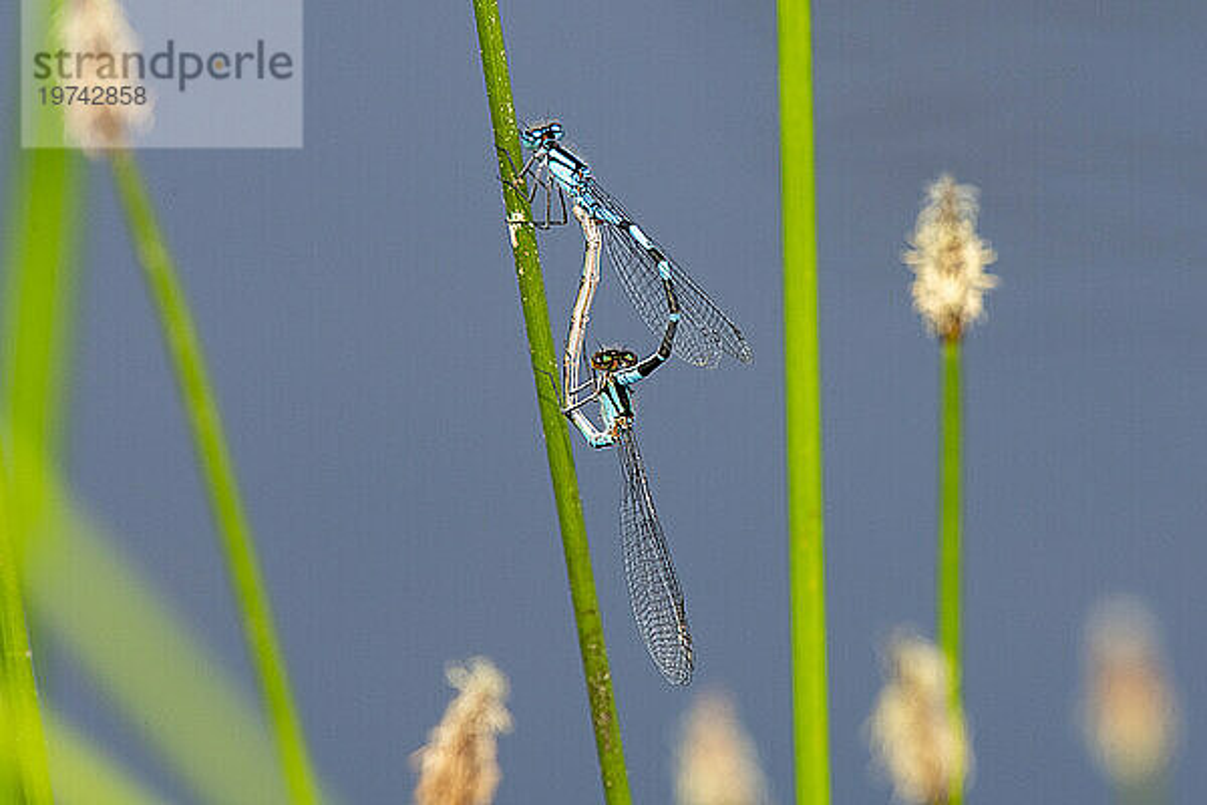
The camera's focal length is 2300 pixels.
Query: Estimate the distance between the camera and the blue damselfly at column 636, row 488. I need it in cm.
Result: about 17.0 centimetres
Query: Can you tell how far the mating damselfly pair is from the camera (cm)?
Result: about 16.0 centimetres
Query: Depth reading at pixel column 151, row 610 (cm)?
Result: about 13.5 centimetres
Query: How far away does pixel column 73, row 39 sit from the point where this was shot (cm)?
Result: about 11.8 centimetres
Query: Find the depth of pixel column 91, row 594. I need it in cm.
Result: about 13.4 centimetres
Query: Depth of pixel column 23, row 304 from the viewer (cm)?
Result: about 12.0 centimetres
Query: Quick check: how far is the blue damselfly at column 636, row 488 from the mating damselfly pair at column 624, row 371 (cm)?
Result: about 1.3 centimetres
